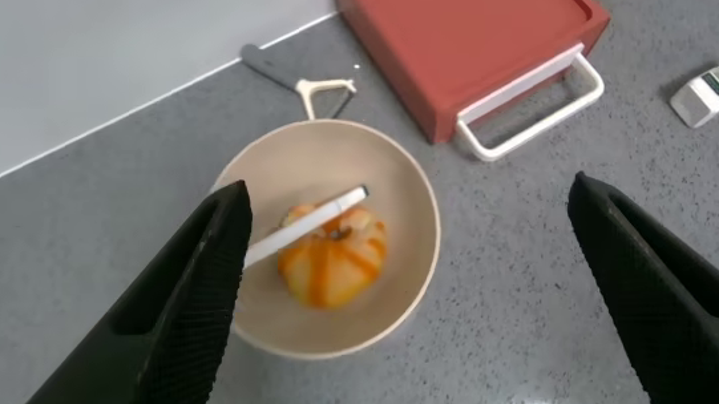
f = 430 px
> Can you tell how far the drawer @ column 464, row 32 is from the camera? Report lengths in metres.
0.418
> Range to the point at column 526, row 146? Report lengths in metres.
0.451
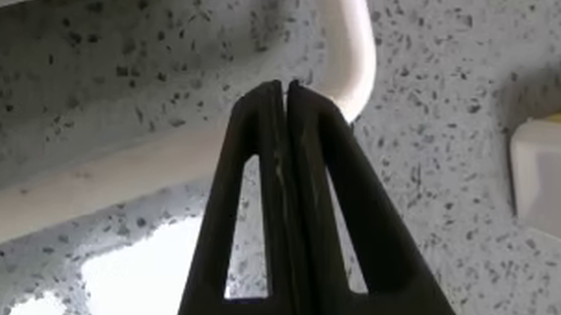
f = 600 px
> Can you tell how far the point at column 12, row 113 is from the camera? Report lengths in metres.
0.159
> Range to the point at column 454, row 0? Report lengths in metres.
0.209
